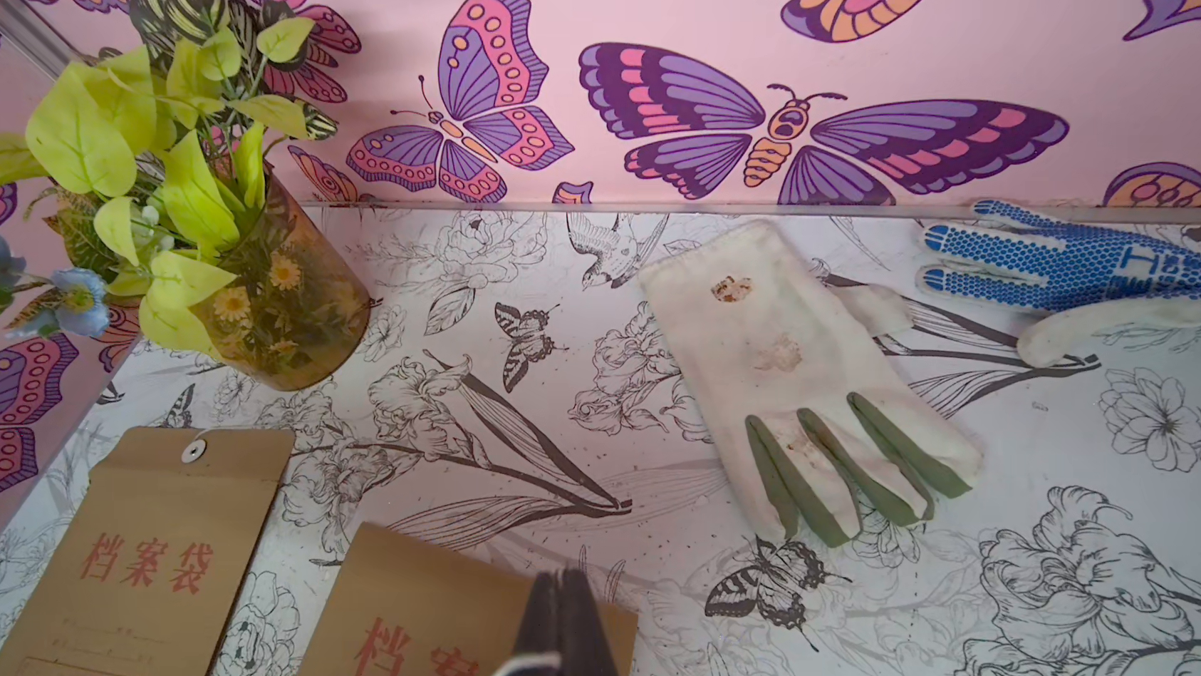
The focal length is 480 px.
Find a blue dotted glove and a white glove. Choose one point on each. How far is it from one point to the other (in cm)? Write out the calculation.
Blue dotted glove: pixel (1070, 263), depth ≈ 35.3 cm
White glove: pixel (797, 368), depth ≈ 37.2 cm
Offset across the image ≈ 20.6 cm
Depth offset = 37.2 - 35.3 = 1.9 cm
Total distance = √(offset across the image² + depth offset²) = √(20.6² + 1.9²) = 20.7 cm
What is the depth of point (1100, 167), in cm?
37.8
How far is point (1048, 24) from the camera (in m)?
0.318
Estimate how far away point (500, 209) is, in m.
0.586
